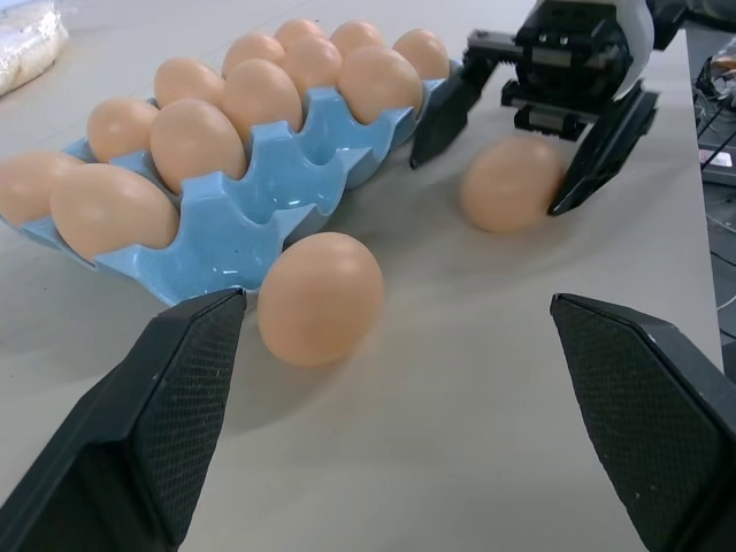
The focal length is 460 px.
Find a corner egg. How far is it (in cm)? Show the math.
Location: (320, 298)
Opposite edges: (275, 356), (363, 245)
Span in pixels = √((363 - 275)² + (356 - 245)²) = 142 px
Real span ≈ 4.8 cm
Depth = focal length · real span / span in pixels = 460 · 4.8 / 142 = 15.5 cm
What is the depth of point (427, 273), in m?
0.197
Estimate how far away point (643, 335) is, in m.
0.072
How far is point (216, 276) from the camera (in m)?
0.187
